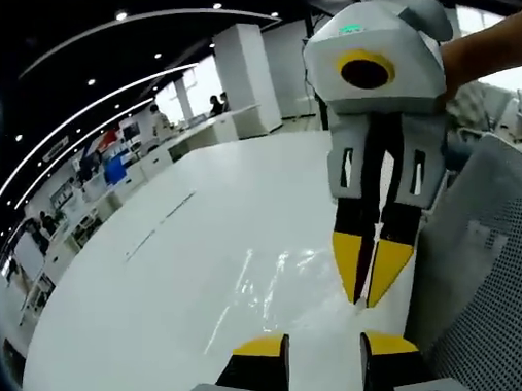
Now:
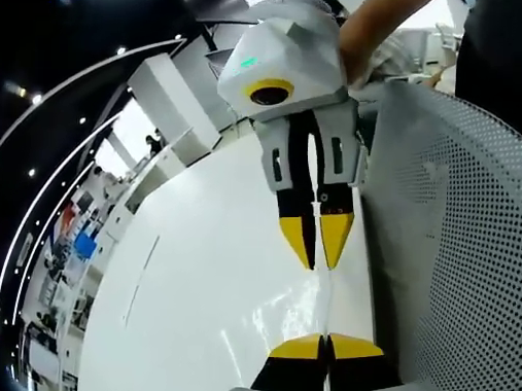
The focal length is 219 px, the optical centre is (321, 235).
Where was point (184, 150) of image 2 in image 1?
[243, 123]
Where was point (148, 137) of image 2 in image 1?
[213, 97]
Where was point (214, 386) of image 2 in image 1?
[197, 360]
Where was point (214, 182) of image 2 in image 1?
[268, 162]
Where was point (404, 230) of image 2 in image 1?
[451, 278]
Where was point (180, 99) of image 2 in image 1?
[256, 74]
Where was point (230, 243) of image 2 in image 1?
[267, 226]
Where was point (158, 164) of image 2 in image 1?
[214, 125]
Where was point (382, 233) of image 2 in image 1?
[427, 273]
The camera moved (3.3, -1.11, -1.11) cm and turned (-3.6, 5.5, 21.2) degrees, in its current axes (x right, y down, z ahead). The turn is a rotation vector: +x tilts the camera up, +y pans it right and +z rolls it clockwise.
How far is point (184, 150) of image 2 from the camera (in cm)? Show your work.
Same point in image 1: (243, 123)
Lens distortion: too large to triangulate
Depth ~ 319.0 cm
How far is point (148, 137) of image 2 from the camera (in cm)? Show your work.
Same point in image 1: (213, 97)
Lens distortion: too large to triangulate
Depth ~ 310.3 cm
